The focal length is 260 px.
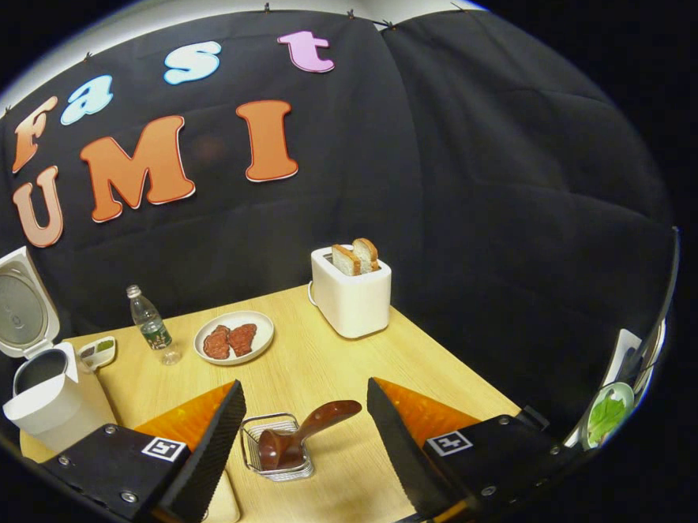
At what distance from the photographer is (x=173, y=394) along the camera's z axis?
1.100 ft

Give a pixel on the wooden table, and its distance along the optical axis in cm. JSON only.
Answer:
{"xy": [345, 362], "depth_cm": 44.3}

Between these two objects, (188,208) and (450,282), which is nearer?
(188,208)

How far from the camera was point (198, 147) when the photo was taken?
1.825ft

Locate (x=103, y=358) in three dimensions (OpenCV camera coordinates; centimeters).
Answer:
(-63.7, 29.3, 37.8)

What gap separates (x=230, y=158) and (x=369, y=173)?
1.488ft

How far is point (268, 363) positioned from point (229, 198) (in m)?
0.525

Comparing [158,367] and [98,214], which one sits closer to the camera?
[158,367]

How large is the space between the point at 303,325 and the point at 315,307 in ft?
0.281

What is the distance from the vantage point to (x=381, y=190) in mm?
861

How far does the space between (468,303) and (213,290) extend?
0.845 metres

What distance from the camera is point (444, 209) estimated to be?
0.804 metres

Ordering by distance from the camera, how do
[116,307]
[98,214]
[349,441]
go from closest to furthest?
[349,441] < [98,214] < [116,307]

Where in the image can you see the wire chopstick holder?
(289, 472)

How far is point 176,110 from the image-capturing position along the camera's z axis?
477mm

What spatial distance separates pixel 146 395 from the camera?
0.316m

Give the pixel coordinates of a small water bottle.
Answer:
(152, 324)

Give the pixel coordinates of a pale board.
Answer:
(223,500)

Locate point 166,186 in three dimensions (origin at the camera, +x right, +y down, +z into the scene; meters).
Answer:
(-0.501, -0.255, 0.549)

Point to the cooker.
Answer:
(50, 390)

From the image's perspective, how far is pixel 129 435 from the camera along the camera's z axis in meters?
0.043

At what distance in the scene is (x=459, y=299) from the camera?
80.9cm

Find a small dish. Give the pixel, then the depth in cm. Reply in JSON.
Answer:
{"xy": [97, 351], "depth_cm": 39.9}
